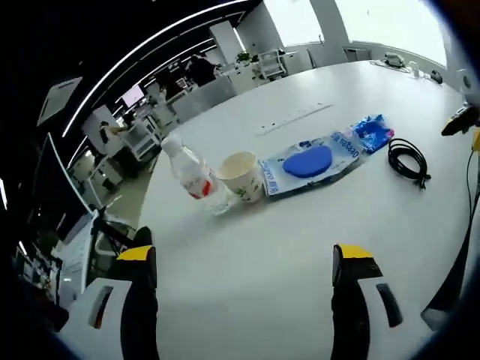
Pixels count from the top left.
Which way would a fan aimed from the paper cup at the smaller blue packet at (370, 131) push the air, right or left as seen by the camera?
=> right
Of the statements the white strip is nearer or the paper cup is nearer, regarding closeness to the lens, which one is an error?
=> the white strip is nearer
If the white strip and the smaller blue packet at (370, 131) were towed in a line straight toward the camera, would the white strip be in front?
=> no
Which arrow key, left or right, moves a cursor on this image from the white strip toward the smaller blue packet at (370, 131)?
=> right
